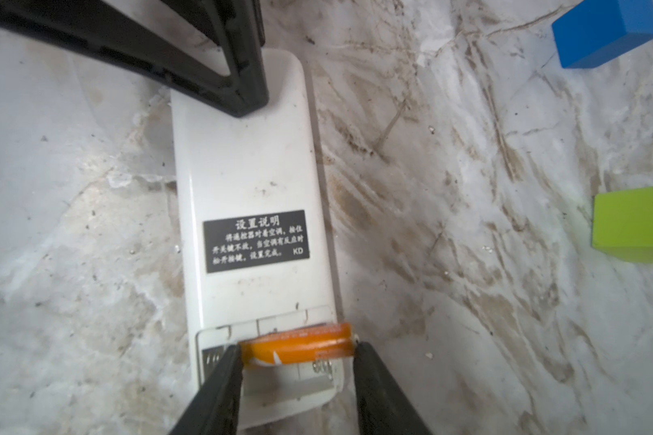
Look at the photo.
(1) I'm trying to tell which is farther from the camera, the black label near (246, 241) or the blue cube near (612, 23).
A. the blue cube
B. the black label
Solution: A
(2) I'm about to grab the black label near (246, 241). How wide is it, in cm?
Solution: 1.7 cm
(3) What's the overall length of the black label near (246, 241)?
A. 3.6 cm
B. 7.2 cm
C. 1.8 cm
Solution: A
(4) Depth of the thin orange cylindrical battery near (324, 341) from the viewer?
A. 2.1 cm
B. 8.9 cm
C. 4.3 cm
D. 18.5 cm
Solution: B
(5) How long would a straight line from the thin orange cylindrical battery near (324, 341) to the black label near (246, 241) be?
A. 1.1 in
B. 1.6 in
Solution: B
